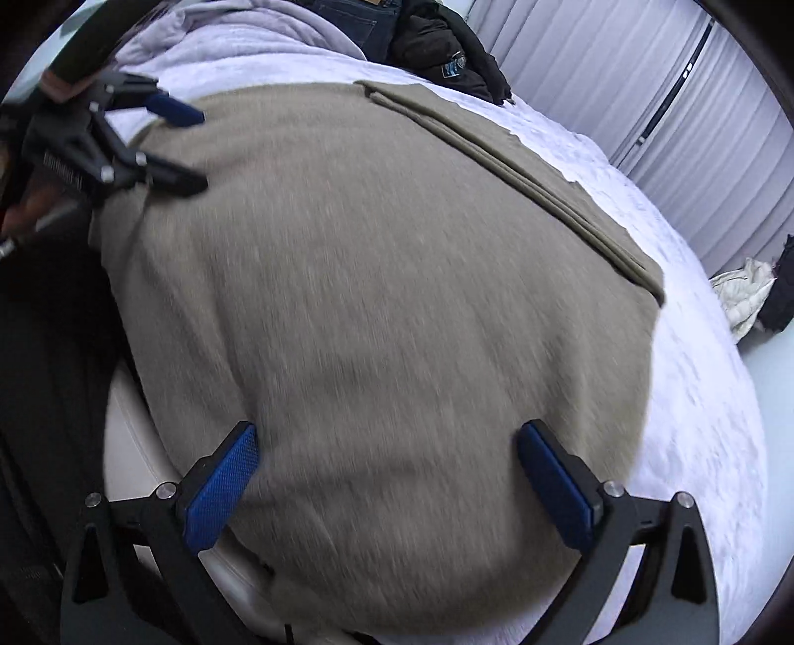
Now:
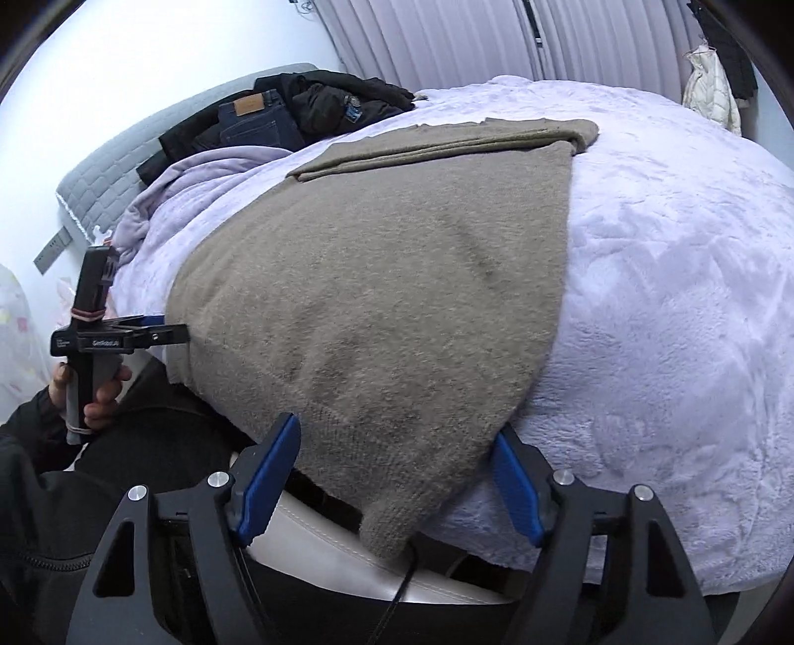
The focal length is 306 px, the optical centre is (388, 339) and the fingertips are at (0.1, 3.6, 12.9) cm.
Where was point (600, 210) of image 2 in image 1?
[661, 429]
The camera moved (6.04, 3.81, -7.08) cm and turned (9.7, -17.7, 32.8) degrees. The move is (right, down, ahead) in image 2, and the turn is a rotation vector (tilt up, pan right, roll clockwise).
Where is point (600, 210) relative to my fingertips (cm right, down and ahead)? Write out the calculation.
Same point in image 1: (661, 429)
Lens distortion: too large to triangulate
Depth by eye ≈ 12.6 cm
Right of the camera ≈ 11.6 cm
Down from the camera ≈ -7.0 cm
From the fingertips = (right, down, depth) − fingertips = (11.6, -7.0, 12.6) − (0.1, 3.6, 12.9) = (11.5, -10.6, -0.3) cm
Between the fingers? no
